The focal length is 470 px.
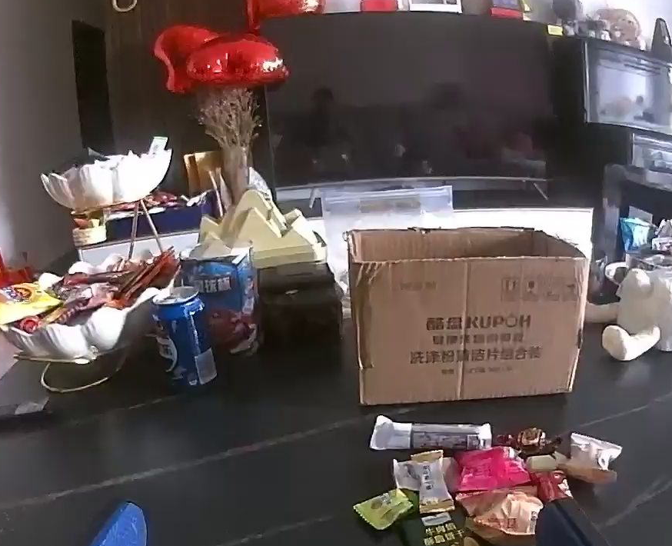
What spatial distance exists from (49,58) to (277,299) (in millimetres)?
3617

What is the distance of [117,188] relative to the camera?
23.26 inches

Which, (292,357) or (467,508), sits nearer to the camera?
(467,508)

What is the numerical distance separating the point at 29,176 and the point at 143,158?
9.504 ft

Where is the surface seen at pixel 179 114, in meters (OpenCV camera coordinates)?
(-0.632, -0.673, 1.806)

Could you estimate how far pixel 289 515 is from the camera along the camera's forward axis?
330 millimetres

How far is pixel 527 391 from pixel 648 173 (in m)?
1.510

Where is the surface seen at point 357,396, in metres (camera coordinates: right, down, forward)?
(0.023, 0.130, 0.489)

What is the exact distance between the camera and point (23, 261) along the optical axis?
2568 millimetres

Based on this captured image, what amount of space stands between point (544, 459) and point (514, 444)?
3.7 centimetres

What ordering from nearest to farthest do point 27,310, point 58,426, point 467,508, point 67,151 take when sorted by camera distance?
point 467,508, point 58,426, point 27,310, point 67,151

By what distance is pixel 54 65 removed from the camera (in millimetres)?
3015

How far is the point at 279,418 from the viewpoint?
0.457 m

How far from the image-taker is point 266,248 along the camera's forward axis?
0.683 metres

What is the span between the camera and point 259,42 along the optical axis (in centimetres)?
151.0

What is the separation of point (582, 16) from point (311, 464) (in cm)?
218.2

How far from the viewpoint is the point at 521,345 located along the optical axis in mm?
432

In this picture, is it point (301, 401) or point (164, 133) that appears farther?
point (164, 133)

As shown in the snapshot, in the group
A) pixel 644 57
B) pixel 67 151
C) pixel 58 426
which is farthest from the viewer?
pixel 67 151

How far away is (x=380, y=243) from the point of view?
553 millimetres

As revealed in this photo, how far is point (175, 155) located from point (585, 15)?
1.897 meters

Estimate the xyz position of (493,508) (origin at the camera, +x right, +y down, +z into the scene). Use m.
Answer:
(0.106, 0.153, 0.273)

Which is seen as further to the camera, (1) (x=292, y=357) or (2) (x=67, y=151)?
(2) (x=67, y=151)
